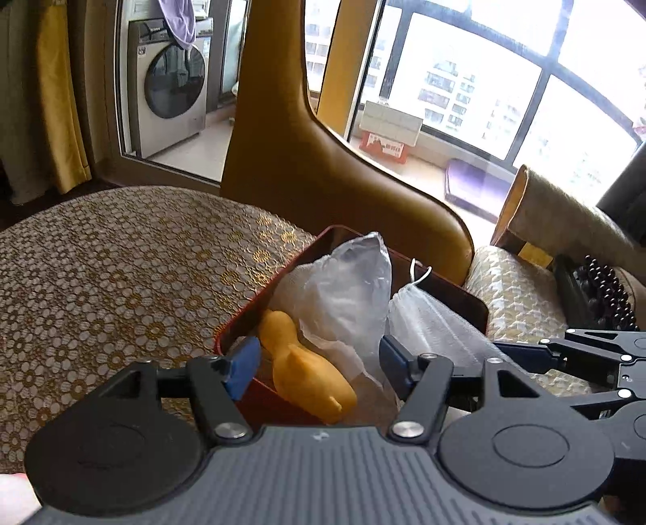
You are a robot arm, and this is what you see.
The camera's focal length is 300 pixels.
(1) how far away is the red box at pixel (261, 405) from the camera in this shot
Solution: 17.9cm
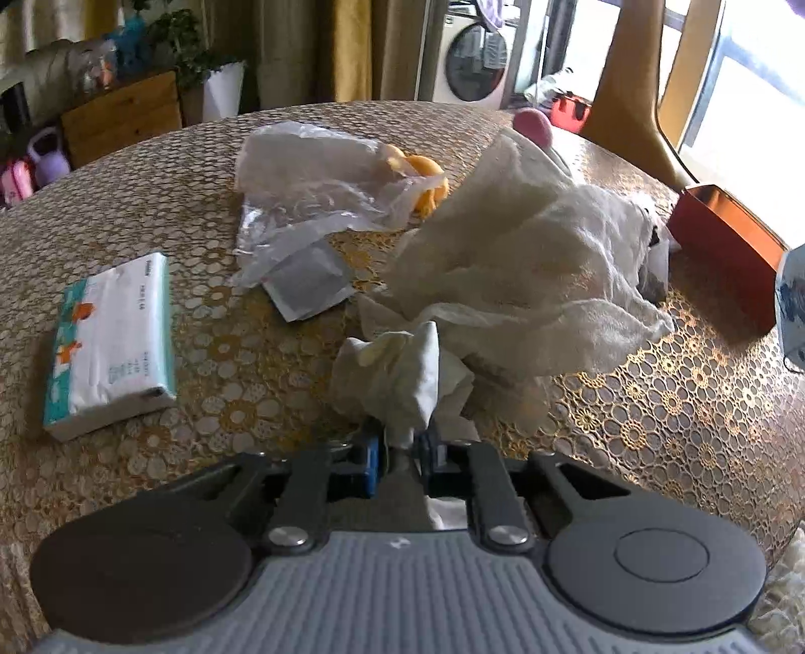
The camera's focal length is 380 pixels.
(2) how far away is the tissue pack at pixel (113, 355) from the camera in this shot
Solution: 15.7cm
